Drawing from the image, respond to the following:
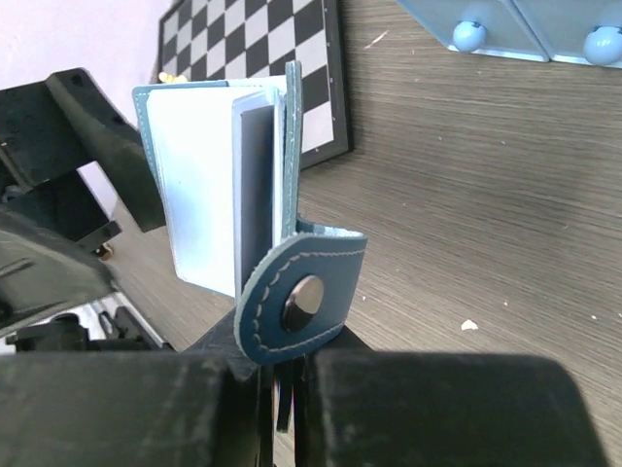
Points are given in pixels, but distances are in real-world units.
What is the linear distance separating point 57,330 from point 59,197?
0.287m

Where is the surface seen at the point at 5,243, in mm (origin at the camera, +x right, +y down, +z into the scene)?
(-119, 4, 158)

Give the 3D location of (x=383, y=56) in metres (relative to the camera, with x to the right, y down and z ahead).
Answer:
(0.059, -0.145, 0.348)

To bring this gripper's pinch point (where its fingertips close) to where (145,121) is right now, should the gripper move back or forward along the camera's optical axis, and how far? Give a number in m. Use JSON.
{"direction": "forward", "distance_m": 0.043}

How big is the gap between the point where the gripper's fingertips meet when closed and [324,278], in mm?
67

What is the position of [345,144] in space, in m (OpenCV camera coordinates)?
(0.027, -0.071, 0.336)

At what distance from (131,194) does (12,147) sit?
0.061m

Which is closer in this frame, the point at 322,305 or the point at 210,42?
the point at 322,305

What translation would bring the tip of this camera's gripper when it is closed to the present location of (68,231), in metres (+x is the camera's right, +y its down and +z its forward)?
(-0.126, -0.019, 0.078)

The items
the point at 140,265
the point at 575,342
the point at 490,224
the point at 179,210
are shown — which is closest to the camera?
the point at 179,210

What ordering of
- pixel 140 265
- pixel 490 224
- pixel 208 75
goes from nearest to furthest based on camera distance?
pixel 490 224 → pixel 208 75 → pixel 140 265

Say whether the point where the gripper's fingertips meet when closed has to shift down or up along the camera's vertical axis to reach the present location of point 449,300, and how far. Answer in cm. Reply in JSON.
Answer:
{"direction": "down", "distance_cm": 2.7}

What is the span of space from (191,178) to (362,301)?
0.619 feet

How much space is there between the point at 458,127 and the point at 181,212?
0.664ft

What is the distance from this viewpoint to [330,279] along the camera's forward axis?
0.086 metres

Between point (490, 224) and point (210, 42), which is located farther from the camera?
point (210, 42)

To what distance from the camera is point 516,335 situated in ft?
0.834

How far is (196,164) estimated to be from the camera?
179 millimetres

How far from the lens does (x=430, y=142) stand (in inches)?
12.18

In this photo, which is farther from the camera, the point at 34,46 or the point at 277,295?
the point at 34,46

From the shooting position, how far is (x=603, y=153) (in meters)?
0.238

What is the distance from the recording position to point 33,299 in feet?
0.557

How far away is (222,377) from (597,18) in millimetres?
244

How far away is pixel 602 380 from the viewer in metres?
0.224

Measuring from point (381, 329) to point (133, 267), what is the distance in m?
0.423

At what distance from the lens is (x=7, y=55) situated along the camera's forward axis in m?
0.570

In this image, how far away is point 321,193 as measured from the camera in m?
0.374
